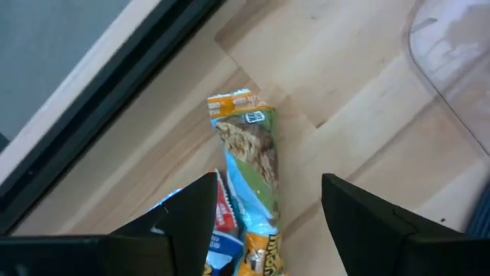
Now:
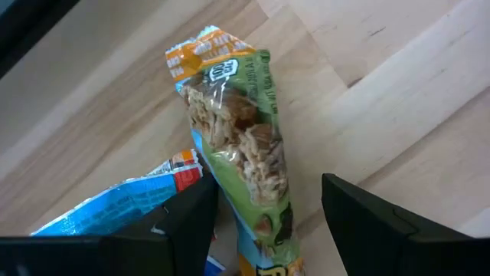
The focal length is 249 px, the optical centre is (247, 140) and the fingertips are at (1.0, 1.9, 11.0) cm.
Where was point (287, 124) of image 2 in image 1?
[279, 154]
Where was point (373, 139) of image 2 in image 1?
[336, 160]
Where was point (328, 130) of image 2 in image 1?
[306, 156]
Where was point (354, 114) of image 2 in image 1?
[322, 145]
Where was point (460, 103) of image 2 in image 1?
[395, 132]
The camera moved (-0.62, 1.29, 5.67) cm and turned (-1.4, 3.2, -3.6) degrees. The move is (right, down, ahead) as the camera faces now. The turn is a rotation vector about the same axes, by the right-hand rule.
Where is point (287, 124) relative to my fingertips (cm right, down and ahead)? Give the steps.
Match in image 1: (279, 154)
Lens distortion: small
Corrected for the turn = (279, 154) rotated by (1.4, -3.2, 3.6) degrees = (264, 149)
Shift in y = 149 - 124 = 25 px
Pixels from centre = 149 - 140 = 9 px
Depth = (focal length * move down - pixels from centre * move ahead) / shift = (249 * 1.29 - 9 * 5.67) / 25 = (321.21 - 51.03) / 25 = 270.18 / 25 = 10.8 cm
Right of the camera = (x - centre x) * depth / focal length = (287 - 247) * 10.8 / 249 = 1.7 cm
Down from the camera = (y - centre y) * depth / focal length = (124 - 140) * 10.8 / 249 = -0.7 cm
Offset = (right, down, depth) - fingertips = (1.7, -0.7, 10.8) - (1.0, 1.9, 11.0) = (0.7, -2.6, -0.2) cm
If I closed now, would that point be between the fingertips? no
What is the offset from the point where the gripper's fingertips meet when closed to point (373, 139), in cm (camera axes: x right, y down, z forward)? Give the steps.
Match in image 1: (336, 160)
Lens distortion: small
Corrected for the turn = (336, 160) rotated by (1.4, -3.2, 3.6) degrees = (319, 159)
Shift in x = 319 - 373 = -54 px
Pixels from centre = 319 - 247 = 72 px
Depth = (focal length * move right - pixels from centre * move ahead) / shift = (249 * (-0.62) - 72 * 5.67) / (-54) = (-154.38 - 408.24) / (-54) = -562.62 / (-54) = 10.4 cm
Right of the camera = (x - centre x) * depth / focal length = (373 - 247) * 10.4 / 249 = 5.3 cm
Down from the camera = (y - centre y) * depth / focal length = (139 - 140) * 10.4 / 249 = 0.0 cm
Offset = (right, down, depth) - fingertips = (5.3, 0.0, 10.4) - (1.0, 1.9, 11.0) = (4.3, -1.9, -0.6) cm
If I closed now, would that point be between the fingertips? no
